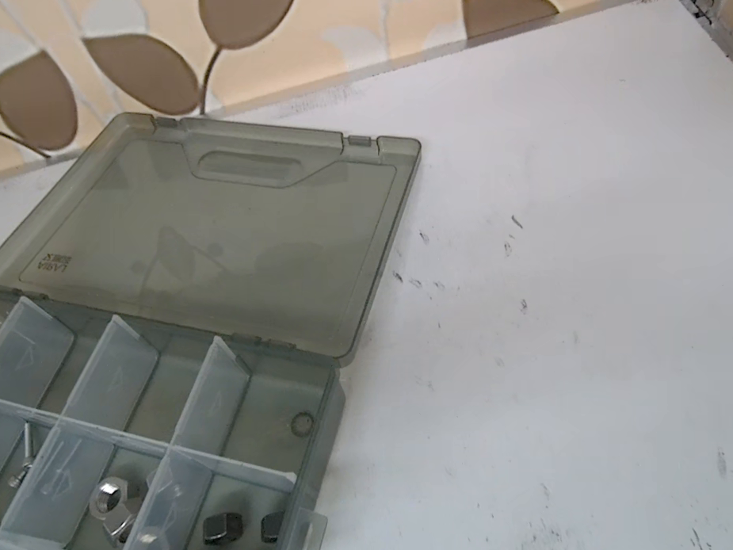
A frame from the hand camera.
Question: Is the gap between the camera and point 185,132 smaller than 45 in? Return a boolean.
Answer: true

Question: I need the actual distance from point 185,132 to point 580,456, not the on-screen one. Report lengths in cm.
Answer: 42.0 cm

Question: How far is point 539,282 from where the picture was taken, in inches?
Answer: 14.5 in

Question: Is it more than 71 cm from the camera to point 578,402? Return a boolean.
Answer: false

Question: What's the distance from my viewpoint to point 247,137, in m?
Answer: 0.479 m

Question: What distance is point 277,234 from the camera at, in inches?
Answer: 16.8 in

